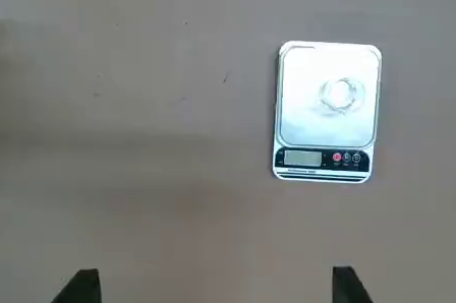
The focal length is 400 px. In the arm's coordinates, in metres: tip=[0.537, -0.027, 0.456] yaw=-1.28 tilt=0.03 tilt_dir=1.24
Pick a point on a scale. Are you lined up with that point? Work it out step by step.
Scale: pixel (322, 158)
Where the gripper would land: (243, 138)
Error right in the image ≈ 0.117 m
Error up in the image ≈ -0.028 m
Image right, in the arm's axes = (cos(yaw), sin(yaw)) = (cos(-1.28), sin(-1.28)) = (0.287, -0.958)
Image up, in the arm's axes = (-sin(yaw), cos(yaw)) = (0.958, 0.287)
Move = error right * image right + error up * image up = 0.117 * (0.287, -0.958) + (-0.028) * (0.958, 0.287) = (0.007, -0.120) m
Goal = tip + move = (0.537, -0.027) + (0.007, -0.120) = (0.544, -0.147) m
Length of the move = sqrt(0.007^2 + (-0.120)^2) = 0.120 m
Lined up (within 0.02 m)? 0.120 >= 0.02, so no
